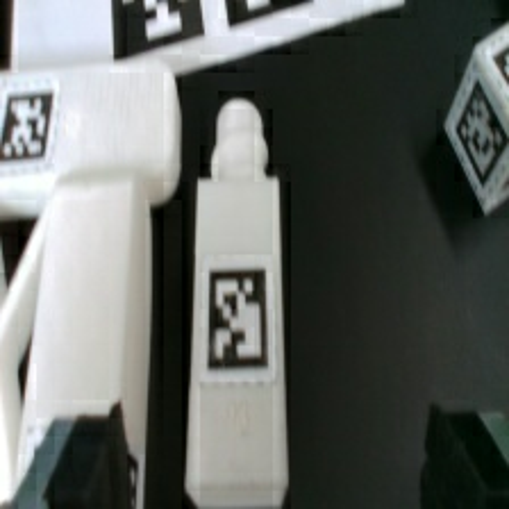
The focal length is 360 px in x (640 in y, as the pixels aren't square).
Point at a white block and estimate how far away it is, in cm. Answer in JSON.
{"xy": [237, 453], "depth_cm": 11.1}
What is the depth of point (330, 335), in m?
0.154
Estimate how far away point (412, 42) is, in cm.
19.5
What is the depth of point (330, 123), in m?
0.182
